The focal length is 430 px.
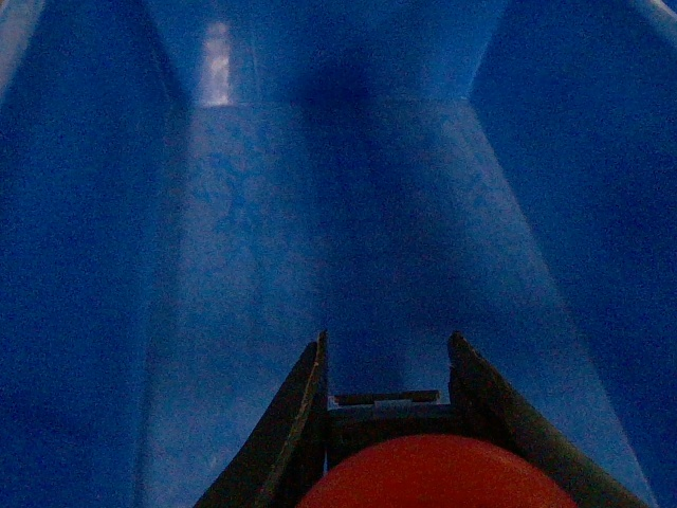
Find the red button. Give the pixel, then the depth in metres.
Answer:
(440,472), 0.058 metres

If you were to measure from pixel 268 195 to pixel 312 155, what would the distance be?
2.48 inches

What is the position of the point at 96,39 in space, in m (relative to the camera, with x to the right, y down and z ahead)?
(-0.152, -0.136, 0.261)

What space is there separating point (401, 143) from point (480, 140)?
82 millimetres

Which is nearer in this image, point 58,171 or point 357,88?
point 58,171

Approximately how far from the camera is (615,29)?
267mm

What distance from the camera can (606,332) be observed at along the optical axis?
0.293 m

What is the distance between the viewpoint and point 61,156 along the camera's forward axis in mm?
208

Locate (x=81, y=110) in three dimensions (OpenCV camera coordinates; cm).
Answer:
(-14.4, -8.3, 23.3)

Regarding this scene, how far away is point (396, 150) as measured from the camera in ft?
1.347

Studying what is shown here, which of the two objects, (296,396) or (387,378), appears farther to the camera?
(387,378)

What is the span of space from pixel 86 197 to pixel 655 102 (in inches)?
12.60

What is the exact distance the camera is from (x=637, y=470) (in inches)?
10.65

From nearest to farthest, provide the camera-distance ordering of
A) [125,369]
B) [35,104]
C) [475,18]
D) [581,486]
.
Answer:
[581,486], [35,104], [125,369], [475,18]

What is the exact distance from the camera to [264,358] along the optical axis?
0.962ft

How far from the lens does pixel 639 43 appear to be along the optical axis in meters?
0.251

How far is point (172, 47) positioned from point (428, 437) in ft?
1.361

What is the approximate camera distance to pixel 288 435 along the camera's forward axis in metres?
0.070
